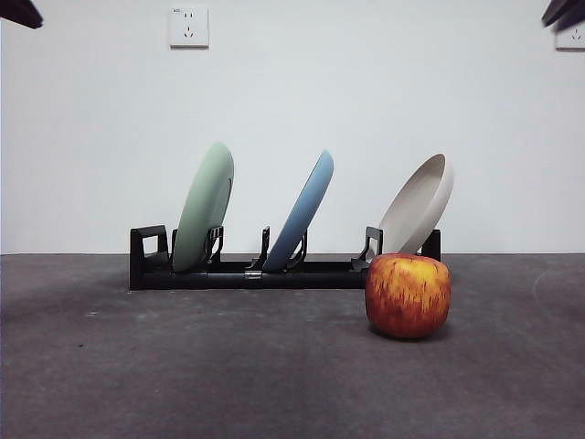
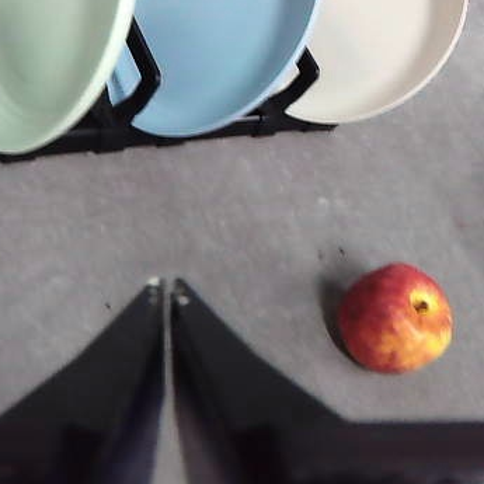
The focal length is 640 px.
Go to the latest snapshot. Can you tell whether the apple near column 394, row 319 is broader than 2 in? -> yes
